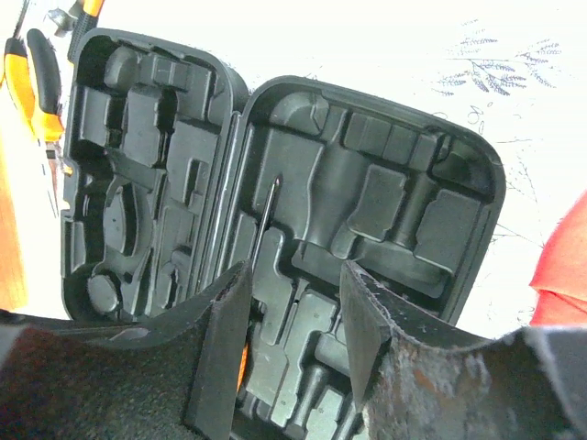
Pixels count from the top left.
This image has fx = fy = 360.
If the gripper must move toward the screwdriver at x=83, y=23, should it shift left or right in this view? Left
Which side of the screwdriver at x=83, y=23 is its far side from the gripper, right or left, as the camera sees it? Left
